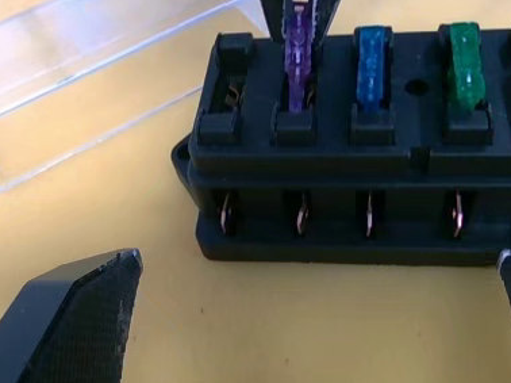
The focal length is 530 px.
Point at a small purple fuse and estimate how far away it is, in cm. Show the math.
Location: (298, 46)
Edge pixels: (298, 2), (298, 111)
Size in the image = 111 - 2 = 109 px
Real size ~ 2.1 cm
Distance = focal length * real size / size in the image = 530 * 2.1 / 109 = 10.2 cm
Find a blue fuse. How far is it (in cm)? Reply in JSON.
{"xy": [372, 37], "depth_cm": 10.8}
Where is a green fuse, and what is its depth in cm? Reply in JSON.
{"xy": [465, 69], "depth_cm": 9.9}
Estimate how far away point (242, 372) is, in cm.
10.9
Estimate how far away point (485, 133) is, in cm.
9.6
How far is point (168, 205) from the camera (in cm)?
13.5
